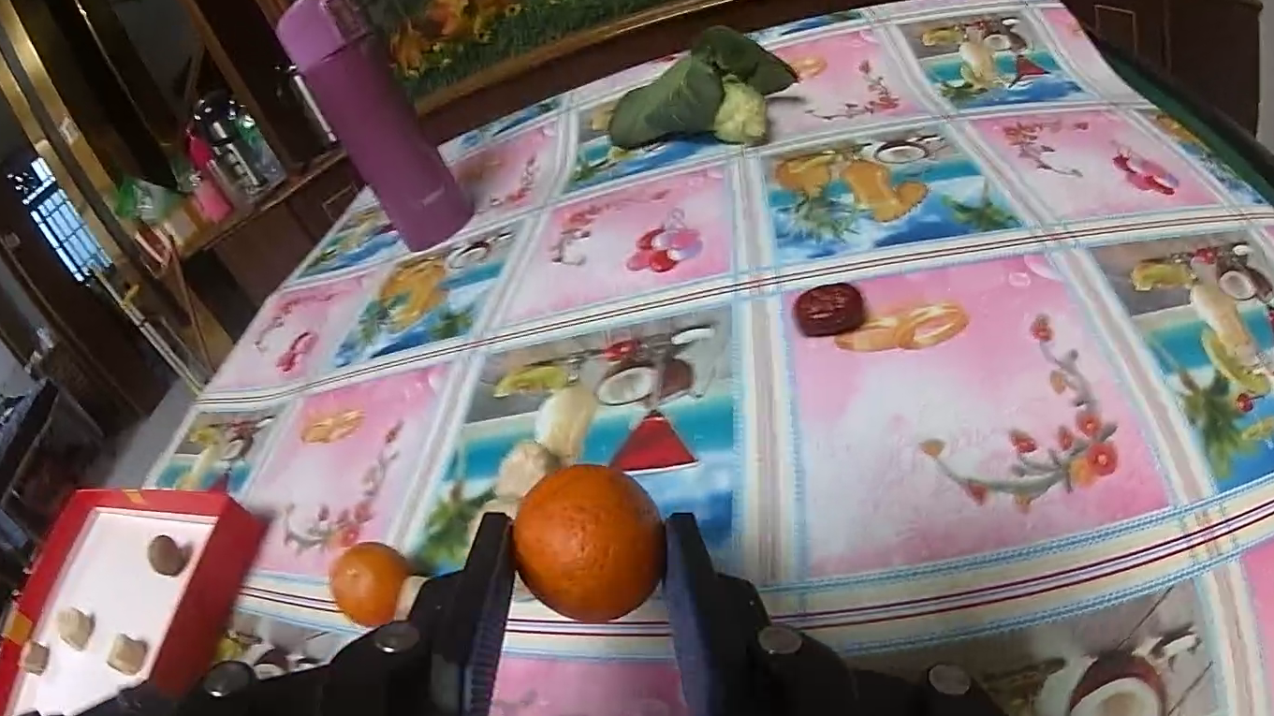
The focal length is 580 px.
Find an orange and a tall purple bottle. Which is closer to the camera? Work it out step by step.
Orange: pixel (588, 533), depth ≈ 11.0 cm
Tall purple bottle: pixel (328, 38), depth ≈ 31.5 cm
Compare the depths: 11.0 < 31.5
Answer: orange
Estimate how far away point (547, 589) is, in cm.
11.2
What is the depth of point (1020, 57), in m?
0.291
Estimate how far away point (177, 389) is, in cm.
297.4
